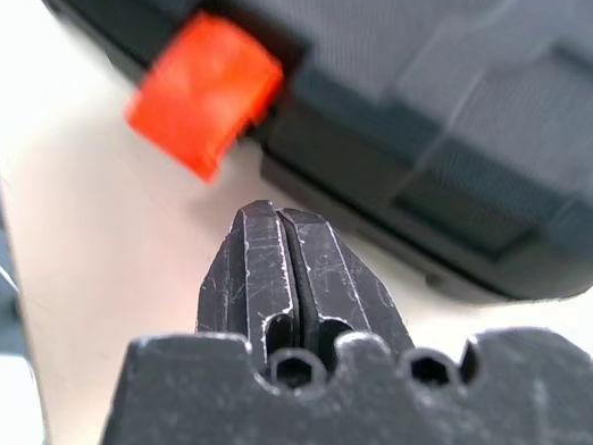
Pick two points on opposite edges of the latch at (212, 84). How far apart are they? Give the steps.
Physical size ≈ 3.7 cm
Opposite edges: (164, 151), (249, 34)
Size in pixels = √((249 - 164)² + (151 - 34)²) = 145 px
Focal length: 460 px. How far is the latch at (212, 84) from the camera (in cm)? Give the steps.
Depth = focal length × physical size / size in pixels = 460 × 3.7 / 145 = 11.7 cm
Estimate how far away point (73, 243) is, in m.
0.161
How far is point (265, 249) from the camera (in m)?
0.072
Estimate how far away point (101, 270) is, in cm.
15.8
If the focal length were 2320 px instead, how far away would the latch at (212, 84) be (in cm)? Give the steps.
Depth = focal length × physical size / size in pixels = 2320 × 3.7 / 145 = 59.2 cm
